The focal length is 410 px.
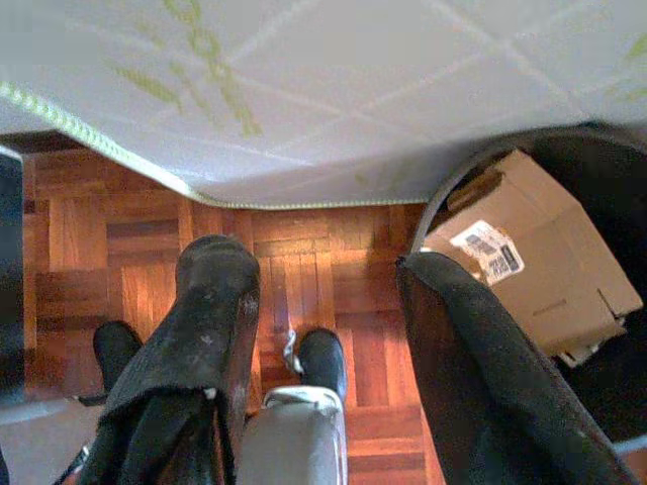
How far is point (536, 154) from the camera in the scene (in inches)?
14.51

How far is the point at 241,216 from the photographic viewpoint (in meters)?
0.645

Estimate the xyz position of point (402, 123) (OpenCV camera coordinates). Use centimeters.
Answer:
(5.9, -8.3, 29.5)

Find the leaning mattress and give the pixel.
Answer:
[334, 91]

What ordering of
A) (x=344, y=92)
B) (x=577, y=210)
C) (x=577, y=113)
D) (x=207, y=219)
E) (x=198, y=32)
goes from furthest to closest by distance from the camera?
(x=207, y=219) → (x=577, y=210) → (x=577, y=113) → (x=344, y=92) → (x=198, y=32)

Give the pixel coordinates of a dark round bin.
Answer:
(607, 172)

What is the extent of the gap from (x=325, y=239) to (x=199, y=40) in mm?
467

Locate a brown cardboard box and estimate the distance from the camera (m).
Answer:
[531, 253], 0.433 m

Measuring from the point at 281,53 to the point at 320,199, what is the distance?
389 mm

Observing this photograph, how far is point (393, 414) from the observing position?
0.619 metres

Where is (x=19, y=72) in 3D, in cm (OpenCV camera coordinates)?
(-15.3, -8.4, 20.4)

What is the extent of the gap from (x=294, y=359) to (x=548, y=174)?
1.430 feet

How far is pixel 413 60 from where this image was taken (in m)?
0.211

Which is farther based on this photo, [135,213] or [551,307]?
[135,213]

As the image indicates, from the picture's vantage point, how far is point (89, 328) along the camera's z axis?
0.643 meters

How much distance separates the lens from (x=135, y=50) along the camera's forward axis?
0.623 ft

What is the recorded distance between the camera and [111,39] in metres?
0.182

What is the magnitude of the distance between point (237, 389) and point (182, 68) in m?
0.191

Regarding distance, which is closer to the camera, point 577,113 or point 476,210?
point 577,113

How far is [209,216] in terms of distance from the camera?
0.647 m
